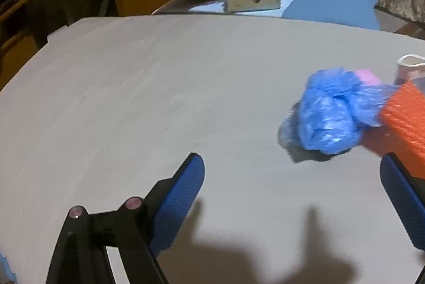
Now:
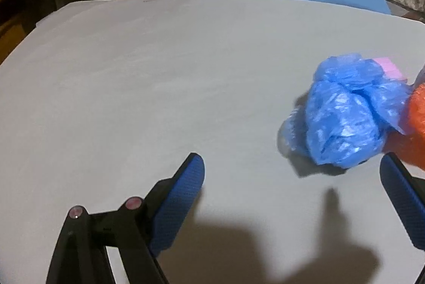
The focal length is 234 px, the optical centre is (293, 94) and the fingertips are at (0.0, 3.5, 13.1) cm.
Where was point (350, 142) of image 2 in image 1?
[331, 134]
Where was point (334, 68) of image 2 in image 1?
[321, 79]
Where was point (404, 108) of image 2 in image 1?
[376, 109]
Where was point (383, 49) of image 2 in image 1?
[366, 61]
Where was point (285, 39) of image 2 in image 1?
[284, 56]
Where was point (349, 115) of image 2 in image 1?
[331, 114]
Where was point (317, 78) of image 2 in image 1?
[308, 86]
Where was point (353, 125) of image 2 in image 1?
[334, 121]
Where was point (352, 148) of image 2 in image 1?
[333, 138]
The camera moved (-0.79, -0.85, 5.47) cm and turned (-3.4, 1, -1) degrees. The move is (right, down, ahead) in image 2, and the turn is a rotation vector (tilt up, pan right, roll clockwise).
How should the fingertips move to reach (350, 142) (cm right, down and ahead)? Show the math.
Match in image 1: (331, 134)
Lens distortion: small
Corrected for the turn = (331, 134) rotated by (3.4, -1, 1) degrees = (326, 120)
Parallax in x = 326 - 350 = -24 px
Pixels from centre = 326 - 293 = 33 px
Depth = (focal length * move right - pixels from centre * move ahead) / parallax = (234 * (-0.79) - 33 * 5.47) / (-24) = (-184.86 - 180.51) / (-24) = -365.37 / (-24) = 15.2 cm
Right of the camera ~ 3.8 cm
Down from the camera ~ 3.3 cm
From the fingertips = (right, down, depth) - fingertips = (3.8, 3.3, 15.2) - (0.0, 3.5, 13.1) = (3.8, -0.2, 2.1) cm
Between the fingers? no
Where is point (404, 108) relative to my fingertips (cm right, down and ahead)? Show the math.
Match in image 1: (376, 109)
Lens distortion: too large to triangulate
Depth ~ 16.7 cm
Right of the camera ~ 8.6 cm
Down from the camera ~ 1.1 cm
From the fingertips = (right, down, depth) - fingertips = (8.6, 1.1, 16.7) - (0.0, 3.5, 13.1) = (8.6, -2.4, 3.6) cm
Between the fingers? no
